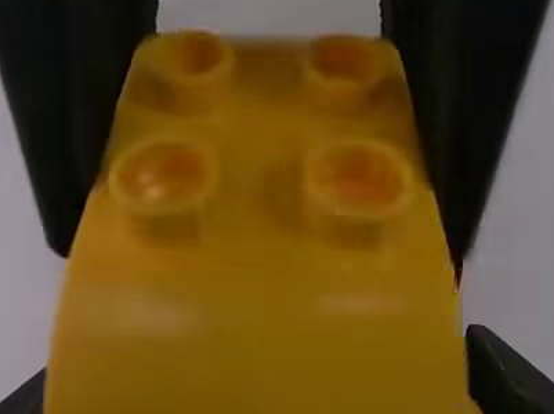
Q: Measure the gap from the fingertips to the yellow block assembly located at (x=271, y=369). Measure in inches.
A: 1.8 inches
